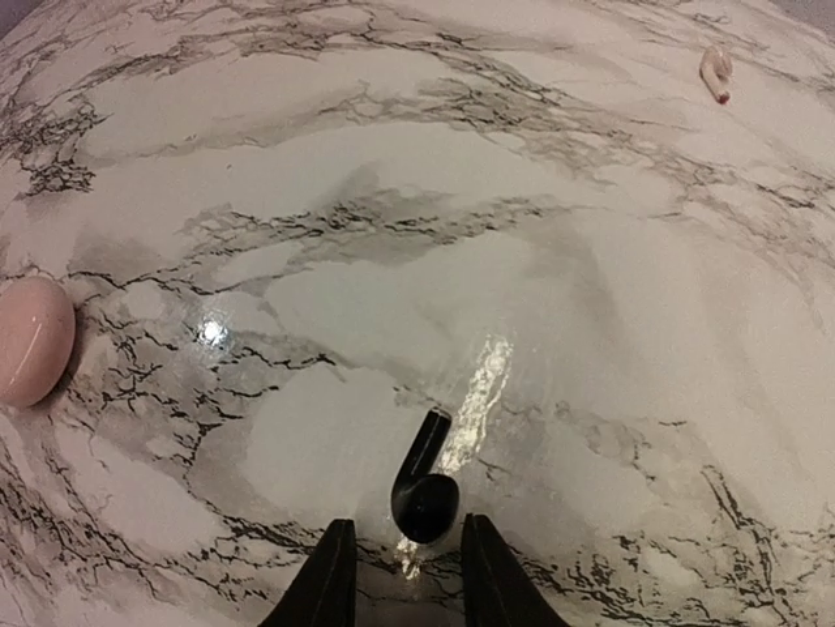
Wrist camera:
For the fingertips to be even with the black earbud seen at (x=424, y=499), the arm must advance 0.2 inches.
